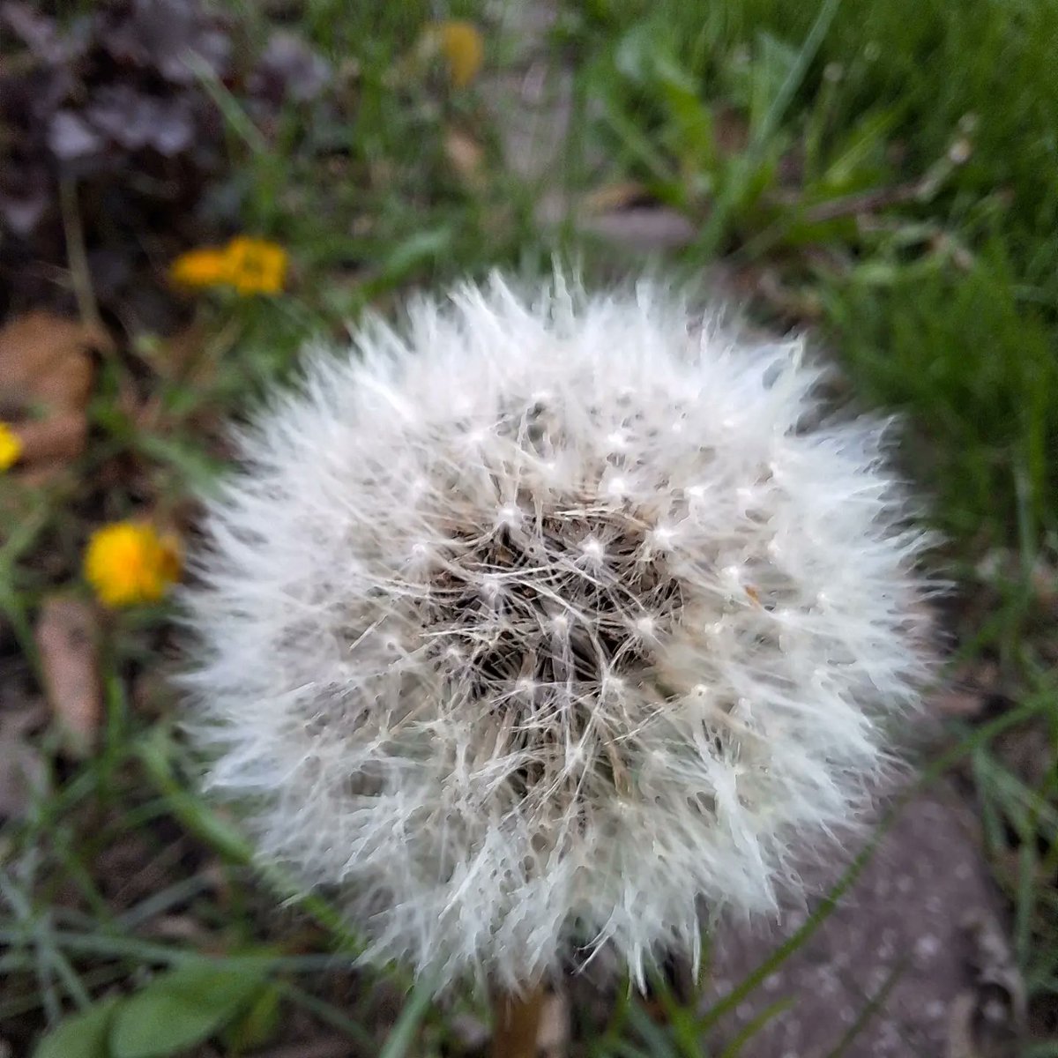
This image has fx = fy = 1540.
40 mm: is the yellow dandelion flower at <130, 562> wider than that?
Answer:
No
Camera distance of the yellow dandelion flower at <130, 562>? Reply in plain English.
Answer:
It's 428 mm away.
